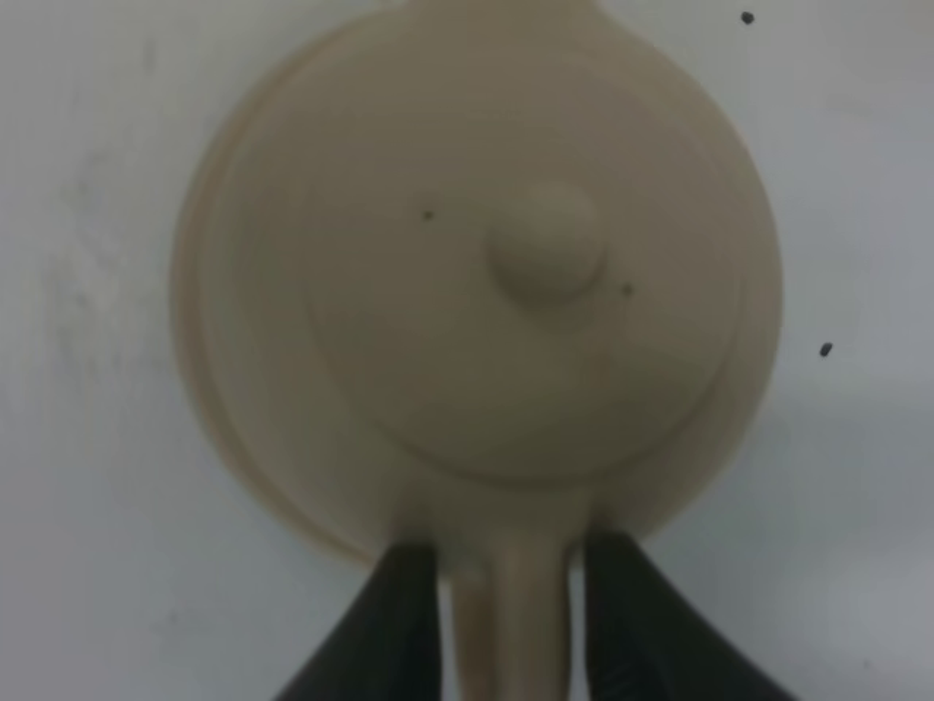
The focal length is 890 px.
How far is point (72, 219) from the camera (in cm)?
17.0
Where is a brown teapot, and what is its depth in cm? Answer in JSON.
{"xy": [482, 278], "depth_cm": 16.3}
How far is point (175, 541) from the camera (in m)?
0.172
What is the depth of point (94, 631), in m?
0.169
